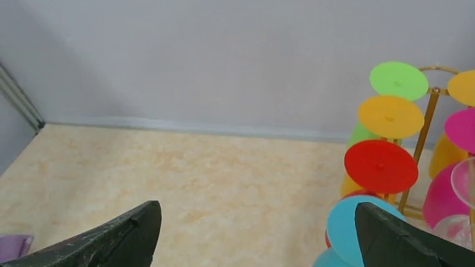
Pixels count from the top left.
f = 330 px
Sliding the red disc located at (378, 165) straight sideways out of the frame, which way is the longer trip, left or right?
left
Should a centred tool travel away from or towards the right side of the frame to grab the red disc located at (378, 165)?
towards
